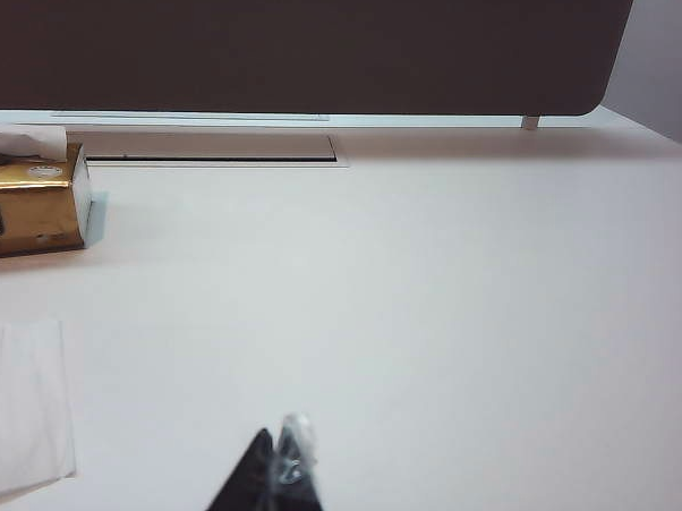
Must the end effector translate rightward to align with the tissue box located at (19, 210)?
no
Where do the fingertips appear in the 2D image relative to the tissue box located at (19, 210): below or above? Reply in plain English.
The fingertips appear below the tissue box located at (19, 210) in the 2D image.
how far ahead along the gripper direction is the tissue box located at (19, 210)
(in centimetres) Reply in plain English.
Along where the gripper points, the separation between its tips and the tissue box located at (19, 210) is 28.5 cm.
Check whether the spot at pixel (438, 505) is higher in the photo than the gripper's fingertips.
No.
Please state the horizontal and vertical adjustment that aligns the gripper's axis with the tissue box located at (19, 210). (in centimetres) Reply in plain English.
Aligning the claw with the tissue box located at (19, 210) in the gripper's frame takes 23.4 cm left and 11.0 cm down.
